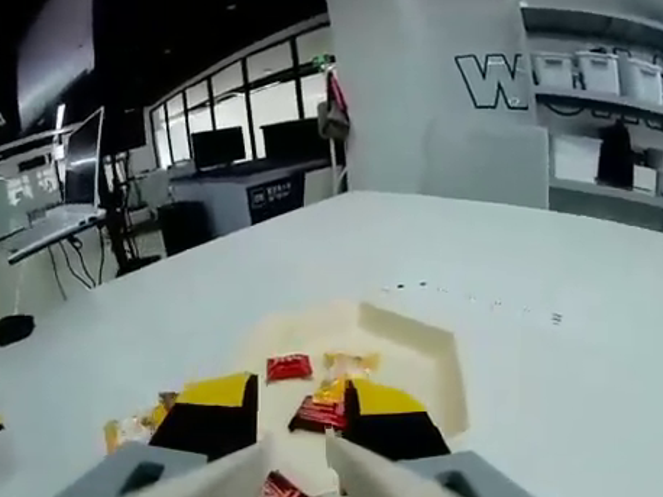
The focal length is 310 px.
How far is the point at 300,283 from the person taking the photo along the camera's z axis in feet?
1.545

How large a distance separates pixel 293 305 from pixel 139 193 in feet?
14.915

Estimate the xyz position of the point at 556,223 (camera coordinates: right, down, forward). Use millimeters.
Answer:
(587, -58, 632)

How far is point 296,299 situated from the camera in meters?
0.428

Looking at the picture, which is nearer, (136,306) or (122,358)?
(122,358)

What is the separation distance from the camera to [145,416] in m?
0.202

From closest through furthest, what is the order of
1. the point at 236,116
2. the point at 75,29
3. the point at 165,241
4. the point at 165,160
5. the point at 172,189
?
the point at 75,29 < the point at 165,241 < the point at 172,189 < the point at 236,116 < the point at 165,160

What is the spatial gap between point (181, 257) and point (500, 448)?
2.152 ft

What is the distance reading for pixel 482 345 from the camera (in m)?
0.294

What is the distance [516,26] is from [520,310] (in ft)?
8.185

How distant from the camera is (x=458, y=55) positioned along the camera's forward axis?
1.951m

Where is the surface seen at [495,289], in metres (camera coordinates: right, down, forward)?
(0.242, 0.059, 0.399)

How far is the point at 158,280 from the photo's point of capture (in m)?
0.506

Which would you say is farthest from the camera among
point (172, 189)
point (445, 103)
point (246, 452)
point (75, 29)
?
point (172, 189)

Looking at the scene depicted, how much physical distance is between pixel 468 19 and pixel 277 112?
2.588 meters

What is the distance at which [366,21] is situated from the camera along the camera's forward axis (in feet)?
6.747

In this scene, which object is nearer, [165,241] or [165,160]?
[165,241]

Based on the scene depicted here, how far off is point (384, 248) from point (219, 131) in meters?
2.561

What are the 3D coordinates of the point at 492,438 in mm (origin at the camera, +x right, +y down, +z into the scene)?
(135, 151, 186)

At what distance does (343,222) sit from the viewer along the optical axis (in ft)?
2.489

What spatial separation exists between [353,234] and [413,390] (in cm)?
45.4

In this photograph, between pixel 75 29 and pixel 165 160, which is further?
pixel 165 160

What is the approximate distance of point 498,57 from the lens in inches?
70.16
